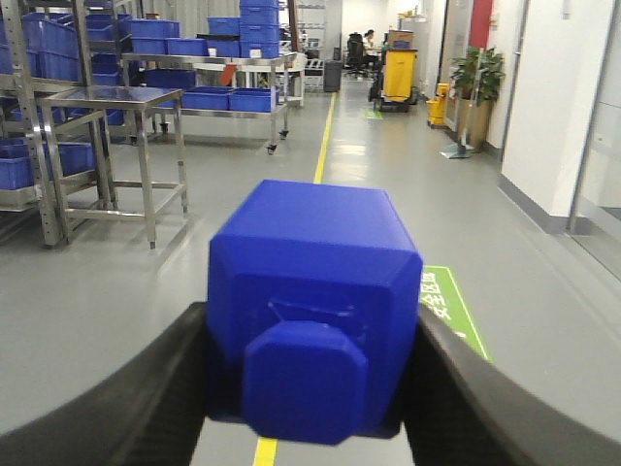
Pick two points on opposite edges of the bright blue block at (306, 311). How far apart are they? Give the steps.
Actual size ≈ 4.6 cm
Edges: (209, 303), (416, 322)
Apparent size = √((416 − 209)² + (322 − 303)²) = 208 px
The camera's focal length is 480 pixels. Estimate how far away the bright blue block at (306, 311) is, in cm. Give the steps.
Depth = focal length × actual size / apparent size = 480 × 4.6 / 208 = 10.6 cm
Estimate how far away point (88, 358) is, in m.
1.722
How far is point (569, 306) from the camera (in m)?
2.176
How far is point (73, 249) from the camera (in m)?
2.558
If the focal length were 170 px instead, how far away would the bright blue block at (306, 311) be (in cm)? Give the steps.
Depth = focal length × actual size / apparent size = 170 × 4.6 / 208 = 3.8 cm
